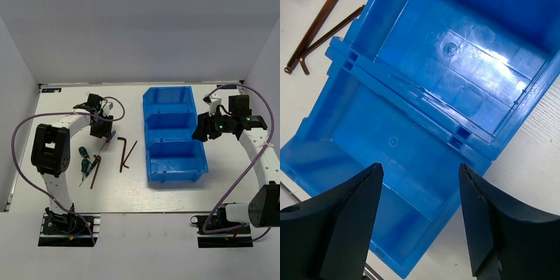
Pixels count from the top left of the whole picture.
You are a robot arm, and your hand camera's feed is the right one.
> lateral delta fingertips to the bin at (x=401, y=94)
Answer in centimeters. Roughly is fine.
left 2 cm
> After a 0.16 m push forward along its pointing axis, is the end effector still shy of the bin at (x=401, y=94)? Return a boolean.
false
